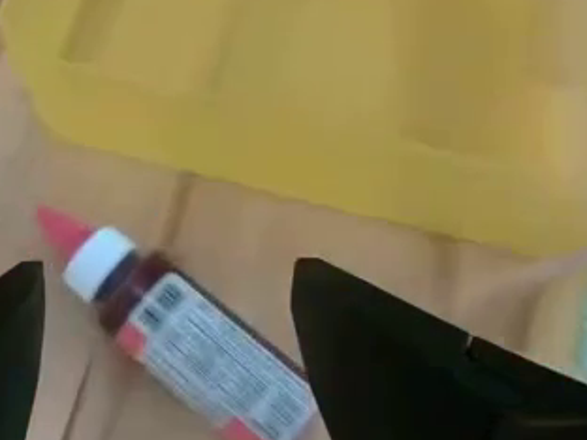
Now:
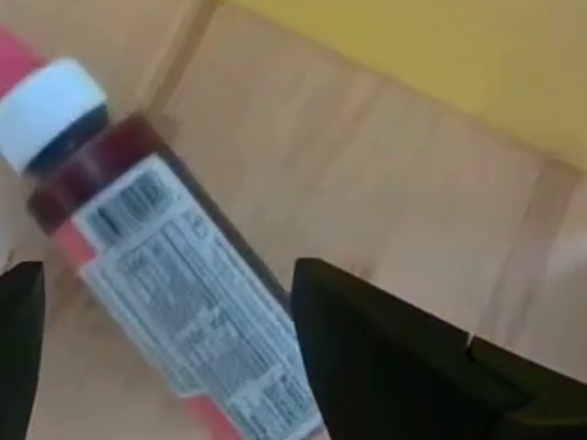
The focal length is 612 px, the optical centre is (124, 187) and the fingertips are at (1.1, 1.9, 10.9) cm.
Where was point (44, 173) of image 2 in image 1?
[105, 299]
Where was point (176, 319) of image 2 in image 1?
[204, 368]
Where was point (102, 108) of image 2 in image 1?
[133, 251]
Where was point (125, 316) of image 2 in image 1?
[172, 376]
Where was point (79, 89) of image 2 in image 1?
[118, 243]
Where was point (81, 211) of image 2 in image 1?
[133, 314]
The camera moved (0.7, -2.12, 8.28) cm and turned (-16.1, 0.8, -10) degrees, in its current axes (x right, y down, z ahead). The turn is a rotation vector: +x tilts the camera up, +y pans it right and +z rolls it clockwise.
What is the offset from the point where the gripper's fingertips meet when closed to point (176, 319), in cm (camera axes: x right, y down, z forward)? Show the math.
Same point in image 1: (204, 368)
Lens distortion: small
Without the rotation = (204, 368) rotated by (16.1, -0.8, 10) degrees = (175, 201)
Disparity in y = 201 - 319 = -118 px
Pixels from centre = 201 - 187 = 14 px
Depth = (focal length * move down - pixels from centre * move ahead) / disparity = (612 * (-2.12) - 14 * 8.28) / (-118) = (-1297.44 - 115.92) / (-118) = -1413.36 / (-118) = 12.0 cm
Right of the camera = (x - centre x) * depth / focal length = (176 - 124) * 12.0 / 612 = 1.0 cm
Down from the camera = (y - centre y) * depth / focal length = (319 - 187) * 12.0 / 612 = 2.6 cm
From the fingertips = (right, down, depth) - fingertips = (1.0, 2.6, 12.0) - (1.1, 1.9, 10.9) = (-0.1, 0.7, 1.1) cm
Between the fingers? maybe
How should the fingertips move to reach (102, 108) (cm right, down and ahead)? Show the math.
Same point in image 1: (133, 251)
Lens distortion: small
Without the rotation = (133, 251) rotated by (16.1, -0.8, 10) degrees = (128, 78)
Disparity in y = 78 - 108 = -30 px
Pixels from centre = 78 - 187 = -109 px
Depth = (focal length * move down - pixels from centre * move ahead) / disparity = (612 * (-2.12) - (-109) * 8.28) / (-30) = (-1297.44 - (-902.52)) / (-30) = -394.92 / (-30) = 13.2 cm
Right of the camera = (x - centre x) * depth / focal length = (102 - 124) * 13.2 / 612 = -0.5 cm
Down from the camera = (y - centre y) * depth / focal length = (108 - 187) * 13.2 / 612 = -1.7 cm
From the fingertips = (right, down, depth) - fingertips = (-0.5, -1.7, 13.2) - (1.1, 1.9, 10.9) = (-1.6, -3.6, 2.3) cm
Between the fingers? no
